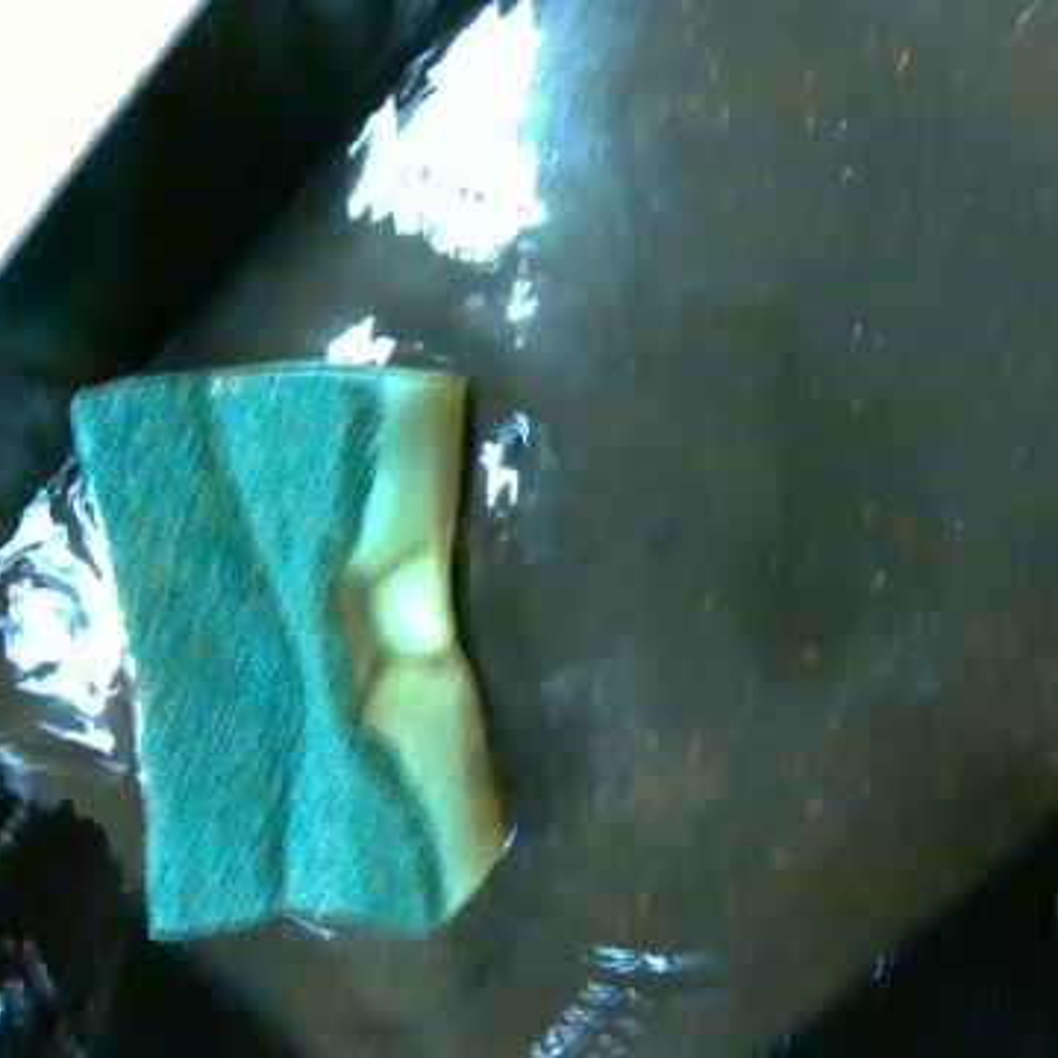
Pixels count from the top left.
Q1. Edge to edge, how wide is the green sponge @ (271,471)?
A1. ~0.050 m

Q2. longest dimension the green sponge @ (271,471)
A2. ~0.091 m

